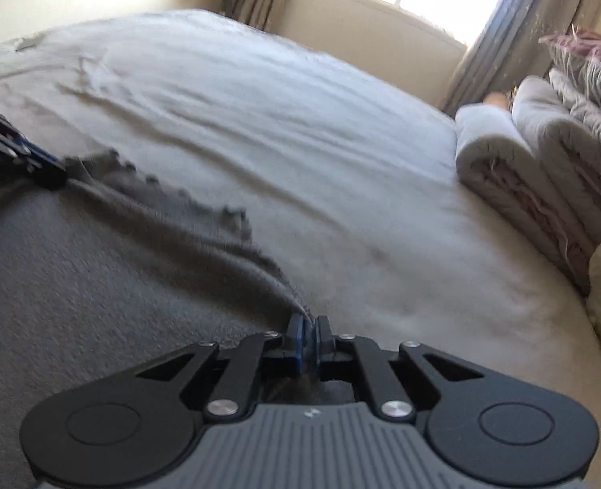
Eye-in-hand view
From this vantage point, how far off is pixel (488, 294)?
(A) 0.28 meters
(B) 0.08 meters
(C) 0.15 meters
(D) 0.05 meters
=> (A) 0.28 meters
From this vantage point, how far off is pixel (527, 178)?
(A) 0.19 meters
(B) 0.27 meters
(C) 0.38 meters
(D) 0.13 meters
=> (C) 0.38 meters
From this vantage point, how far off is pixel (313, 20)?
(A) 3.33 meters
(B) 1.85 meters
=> (B) 1.85 meters
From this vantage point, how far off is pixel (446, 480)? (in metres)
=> 0.03 meters.
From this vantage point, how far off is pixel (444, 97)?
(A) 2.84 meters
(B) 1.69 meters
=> (B) 1.69 meters
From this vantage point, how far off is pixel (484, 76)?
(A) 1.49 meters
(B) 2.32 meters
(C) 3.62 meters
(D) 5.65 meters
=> (A) 1.49 meters
